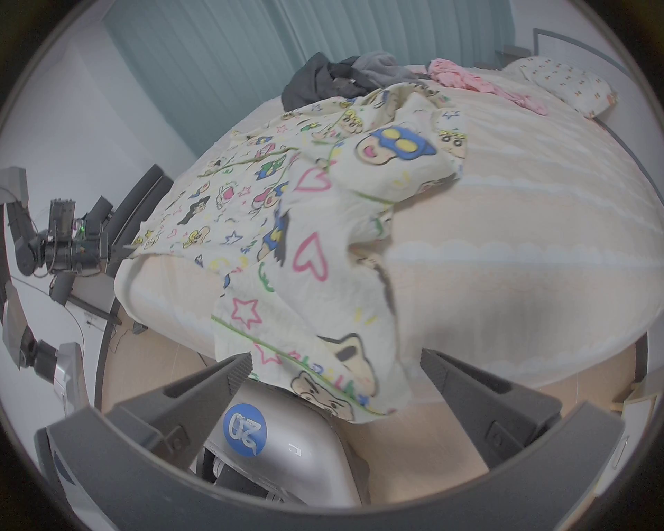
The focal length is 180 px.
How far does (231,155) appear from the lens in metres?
0.360

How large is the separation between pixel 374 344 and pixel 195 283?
18.7cm

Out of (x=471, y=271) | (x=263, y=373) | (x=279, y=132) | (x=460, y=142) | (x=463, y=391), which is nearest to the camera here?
(x=463, y=391)

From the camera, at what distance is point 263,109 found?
28.57 inches

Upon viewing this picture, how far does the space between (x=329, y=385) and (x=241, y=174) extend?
0.305 m

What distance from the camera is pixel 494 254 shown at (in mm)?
92

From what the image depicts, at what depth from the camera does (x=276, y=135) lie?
32.9 centimetres

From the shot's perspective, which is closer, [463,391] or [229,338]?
[463,391]

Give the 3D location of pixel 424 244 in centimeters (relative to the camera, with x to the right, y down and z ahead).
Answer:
(6.1, -1.5, 11.0)

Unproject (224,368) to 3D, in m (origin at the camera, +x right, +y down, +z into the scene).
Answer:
(-0.049, 0.046, 0.068)

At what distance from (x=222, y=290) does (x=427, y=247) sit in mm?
168

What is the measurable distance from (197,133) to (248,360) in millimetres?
2511

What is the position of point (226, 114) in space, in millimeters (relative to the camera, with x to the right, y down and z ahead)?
(-1045, -1516, 1284)

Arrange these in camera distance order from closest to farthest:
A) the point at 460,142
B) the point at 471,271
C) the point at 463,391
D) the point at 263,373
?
the point at 463,391 → the point at 471,271 → the point at 263,373 → the point at 460,142

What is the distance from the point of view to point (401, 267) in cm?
10.7

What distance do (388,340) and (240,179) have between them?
0.280 m

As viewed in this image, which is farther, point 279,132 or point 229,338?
point 279,132

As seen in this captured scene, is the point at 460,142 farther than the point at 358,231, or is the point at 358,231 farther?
the point at 460,142

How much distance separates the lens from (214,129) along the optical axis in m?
1.418

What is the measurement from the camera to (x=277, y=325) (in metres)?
0.114

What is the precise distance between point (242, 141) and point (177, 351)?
3.061 ft

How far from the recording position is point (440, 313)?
0.293ft

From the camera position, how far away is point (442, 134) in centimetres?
14.7
